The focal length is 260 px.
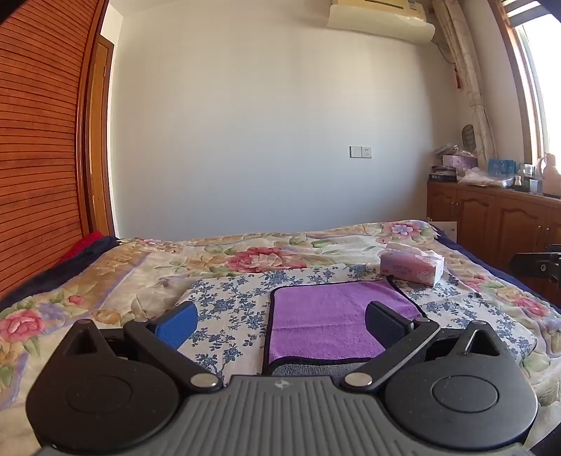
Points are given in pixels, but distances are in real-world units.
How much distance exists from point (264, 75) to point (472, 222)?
5.613 ft

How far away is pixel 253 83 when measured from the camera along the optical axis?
62.53 inches

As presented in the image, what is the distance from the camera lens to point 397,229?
107.6 cm

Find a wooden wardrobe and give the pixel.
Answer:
(39, 140)

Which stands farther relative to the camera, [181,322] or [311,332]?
[311,332]

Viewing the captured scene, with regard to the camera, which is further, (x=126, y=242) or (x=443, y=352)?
(x=126, y=242)

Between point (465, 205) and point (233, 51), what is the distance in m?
1.933

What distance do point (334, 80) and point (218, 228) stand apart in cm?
138.2

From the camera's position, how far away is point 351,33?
1.500 meters

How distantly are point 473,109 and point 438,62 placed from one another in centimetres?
63.9

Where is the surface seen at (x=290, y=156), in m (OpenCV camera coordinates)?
(0.054, -0.597, 1.737)

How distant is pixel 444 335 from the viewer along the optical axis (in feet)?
0.258

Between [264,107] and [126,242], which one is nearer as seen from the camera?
[126,242]

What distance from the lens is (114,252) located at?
78.4 cm

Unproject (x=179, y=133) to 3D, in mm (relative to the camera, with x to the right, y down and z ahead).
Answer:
(-736, -781, 1641)

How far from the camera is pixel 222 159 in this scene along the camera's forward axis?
1712 millimetres

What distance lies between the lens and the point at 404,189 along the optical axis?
1.832 metres

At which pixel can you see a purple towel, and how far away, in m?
[330,319], 0.444 m

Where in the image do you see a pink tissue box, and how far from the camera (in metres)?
(412, 267), 0.569 metres

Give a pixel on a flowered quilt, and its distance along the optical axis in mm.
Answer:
[245, 256], 905 mm

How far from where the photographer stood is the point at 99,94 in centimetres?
135.9
